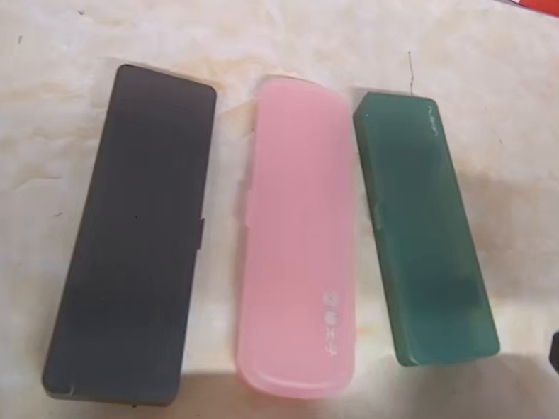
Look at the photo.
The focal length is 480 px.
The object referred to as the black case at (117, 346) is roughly 19.2 cm long.
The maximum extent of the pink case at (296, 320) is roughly 21.5 cm.
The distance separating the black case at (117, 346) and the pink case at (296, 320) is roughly 10.5 cm.
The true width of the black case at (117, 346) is 6.6 cm.
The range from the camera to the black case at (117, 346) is 24.9 cm.
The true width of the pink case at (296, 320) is 7.6 cm.
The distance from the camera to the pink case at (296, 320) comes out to 29.6 cm.
